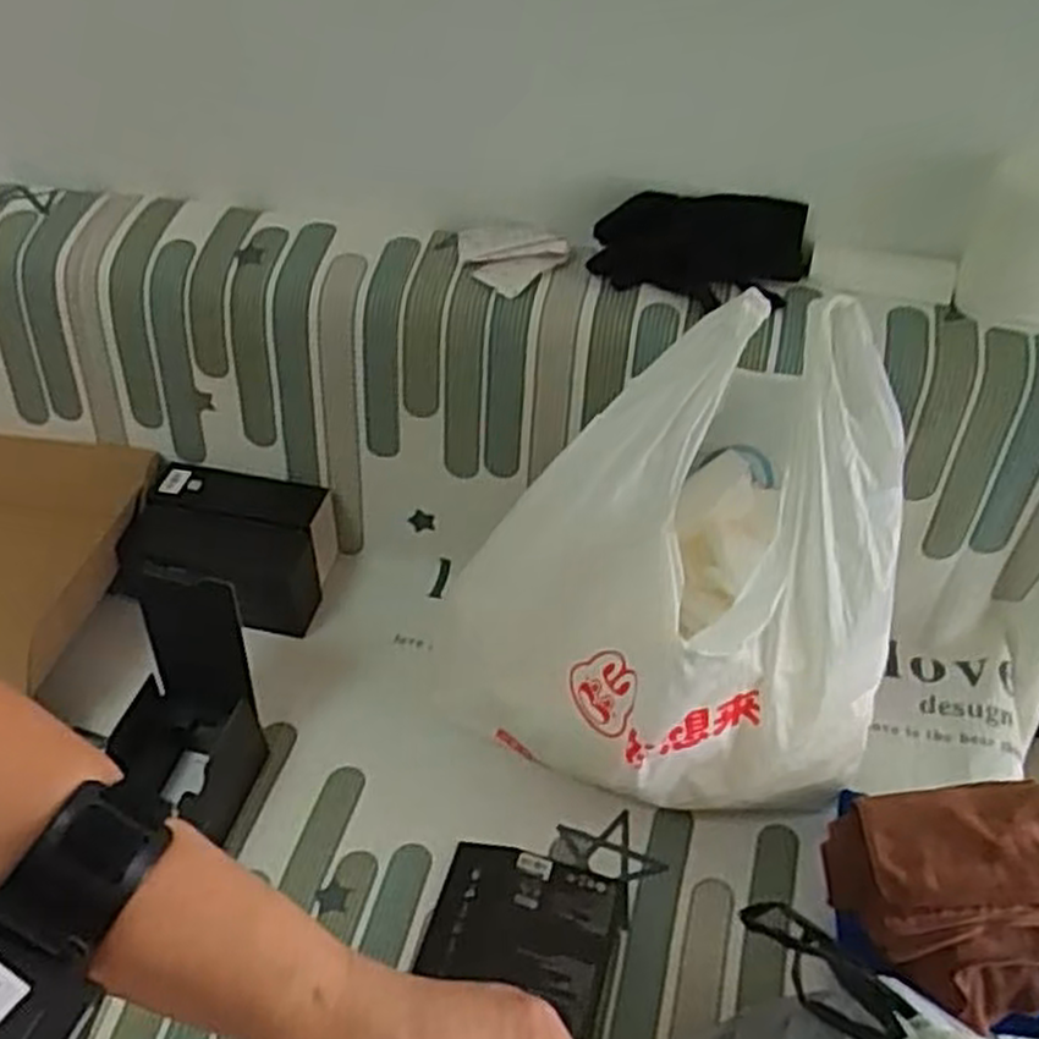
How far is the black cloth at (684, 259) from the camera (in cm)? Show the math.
Edges: (585, 264), (809, 271)
Actual size ≈ 21.0 cm
Apparent size = √((809 − 585)² + (271 − 264)²) = 224 px
Focal length ≈ 980 px
Depth = focal length × actual size / apparent size = 980 × 21.0 / 224 = 91.9 cm
